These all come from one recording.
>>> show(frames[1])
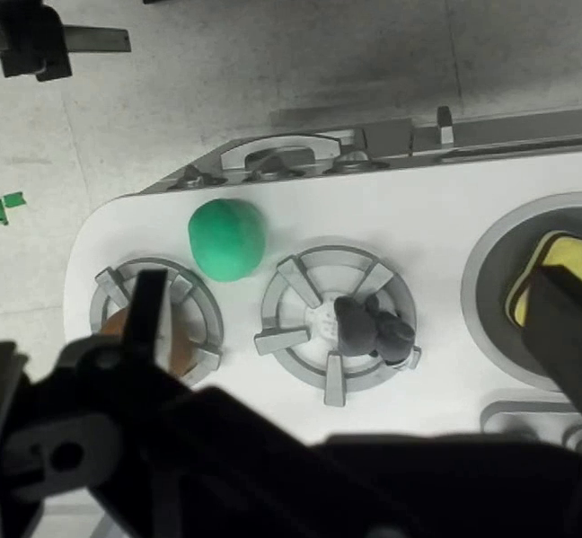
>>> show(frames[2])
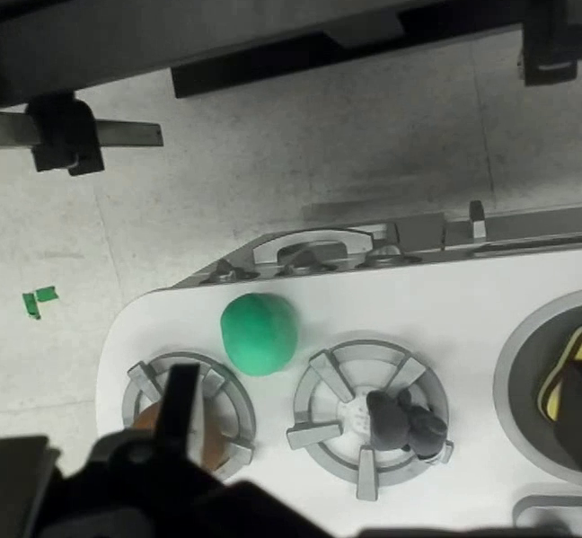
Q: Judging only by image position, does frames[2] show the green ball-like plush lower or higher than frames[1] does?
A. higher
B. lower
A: B. lower
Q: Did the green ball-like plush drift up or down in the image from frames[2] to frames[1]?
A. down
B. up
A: B. up
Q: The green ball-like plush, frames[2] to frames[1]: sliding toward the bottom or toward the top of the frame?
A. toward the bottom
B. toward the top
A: B. toward the top
